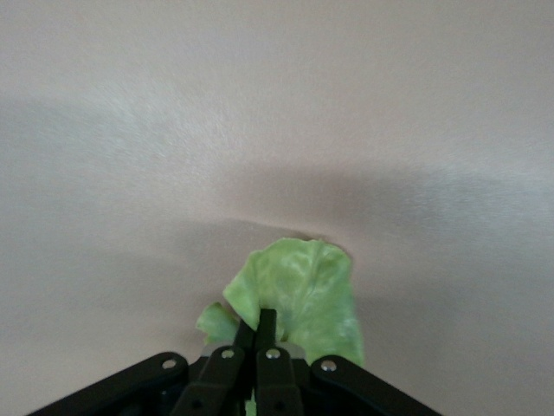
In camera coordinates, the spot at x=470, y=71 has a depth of 0.165 m.
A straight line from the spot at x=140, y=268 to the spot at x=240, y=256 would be 0.054 m long.
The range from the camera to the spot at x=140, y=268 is 0.179 m.
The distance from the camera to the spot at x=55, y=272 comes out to 0.180 m.
